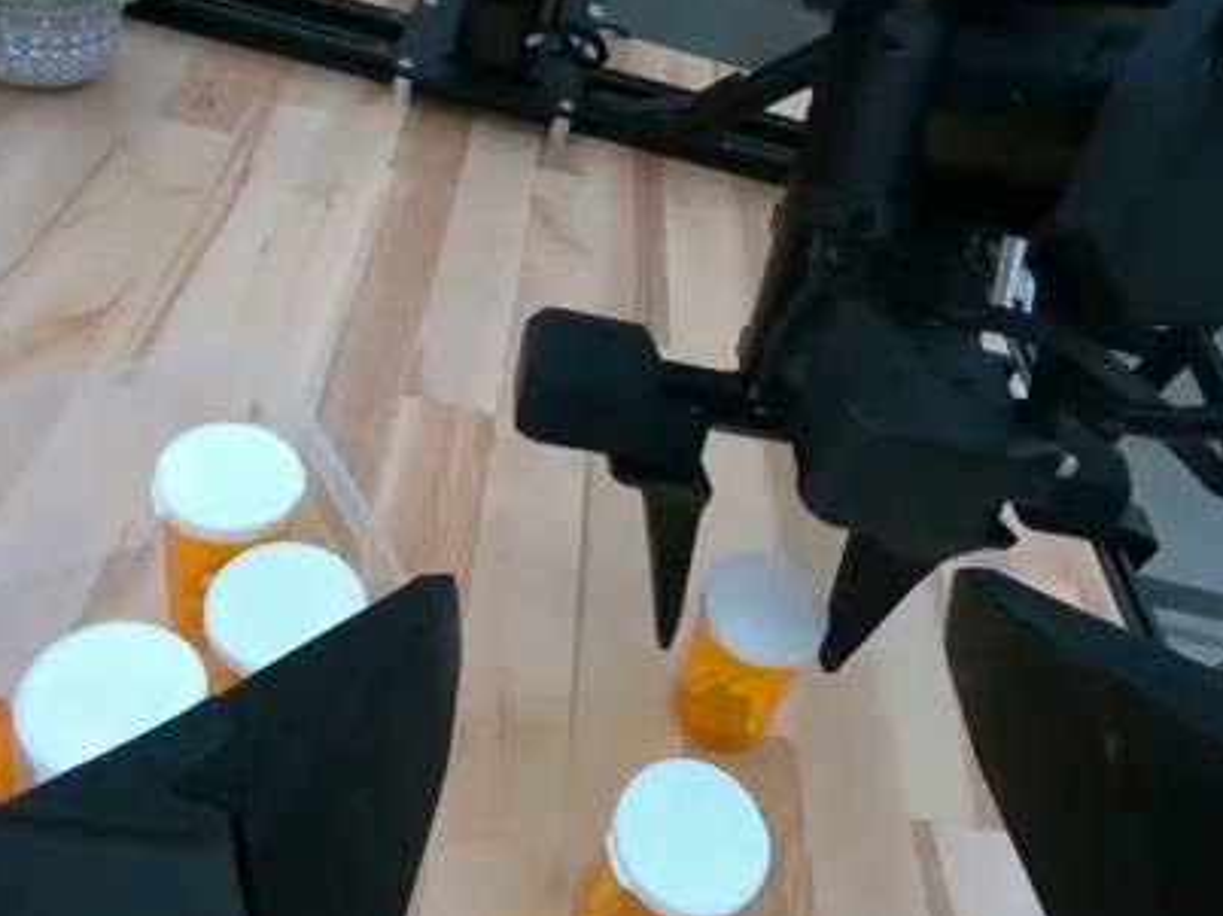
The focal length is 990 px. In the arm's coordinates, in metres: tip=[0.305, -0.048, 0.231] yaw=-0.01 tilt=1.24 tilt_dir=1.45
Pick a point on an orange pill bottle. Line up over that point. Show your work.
Orange pill bottle: pixel (673, 877)
Spot straight below the gripper: below the picture
Gap right in the picture: about 0.052 m
Gap up in the picture: about 0.056 m
Picture right, in the arm's axes = (cos(yaw), sin(yaw)) = (cos(-0.01), sin(-0.01)) = (1.000, -0.010)
Picture up, in the arm's axes = (-sin(yaw), cos(yaw)) = (0.010, 1.000)
Move = gap right * picture right + gap up * picture up = 0.052 * (1.000, -0.010) + 0.056 * (0.010, 1.000) = (0.053, 0.055) m
Goal = tip + move = (0.305, -0.048) + (0.053, 0.055) = (0.358, 0.007) m
Length of the move = sqrt(0.053^2 + 0.055^2) = 0.076 m
Lined up already (within 0.02 m)? 0.076 >= 0.02, so no
